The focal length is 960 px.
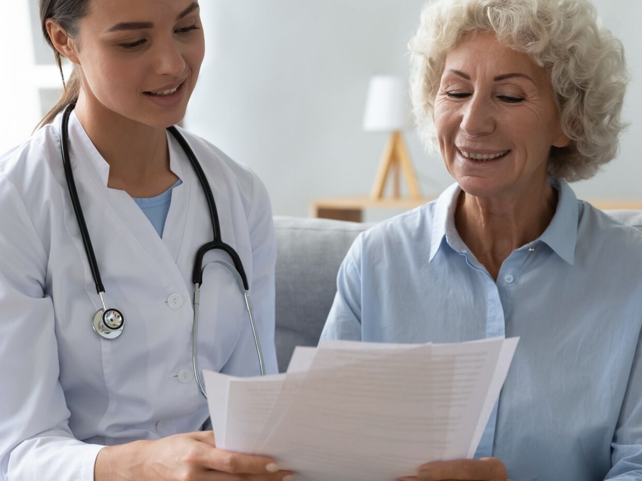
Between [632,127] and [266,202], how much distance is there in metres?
2.95

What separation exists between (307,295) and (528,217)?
20.2 inches

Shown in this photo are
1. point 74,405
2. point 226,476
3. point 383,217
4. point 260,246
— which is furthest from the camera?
point 383,217

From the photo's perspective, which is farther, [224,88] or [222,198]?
[224,88]

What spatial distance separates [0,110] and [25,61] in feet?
0.70

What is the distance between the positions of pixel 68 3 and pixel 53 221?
0.29m

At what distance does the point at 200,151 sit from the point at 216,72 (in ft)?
11.4

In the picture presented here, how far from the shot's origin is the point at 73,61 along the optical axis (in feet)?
4.38

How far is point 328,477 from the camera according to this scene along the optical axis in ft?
3.52

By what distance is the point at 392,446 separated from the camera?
1005 mm

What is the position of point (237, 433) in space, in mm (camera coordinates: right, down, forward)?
(-89, 205, 1006)

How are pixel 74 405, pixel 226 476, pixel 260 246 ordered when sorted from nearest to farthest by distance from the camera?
pixel 226 476
pixel 74 405
pixel 260 246

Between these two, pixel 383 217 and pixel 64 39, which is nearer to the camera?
pixel 64 39

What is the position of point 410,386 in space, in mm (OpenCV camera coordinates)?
(88, 144, 948)

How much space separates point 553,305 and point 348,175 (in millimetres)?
3340

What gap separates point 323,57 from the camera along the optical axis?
469 centimetres

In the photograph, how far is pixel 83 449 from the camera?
45.4 inches

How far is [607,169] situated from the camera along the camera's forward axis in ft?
13.8

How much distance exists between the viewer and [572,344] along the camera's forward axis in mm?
1412

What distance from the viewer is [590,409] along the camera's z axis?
138cm

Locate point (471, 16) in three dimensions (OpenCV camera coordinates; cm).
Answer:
(23, -34, 147)

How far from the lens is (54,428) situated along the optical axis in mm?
1213

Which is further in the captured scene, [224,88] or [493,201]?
[224,88]
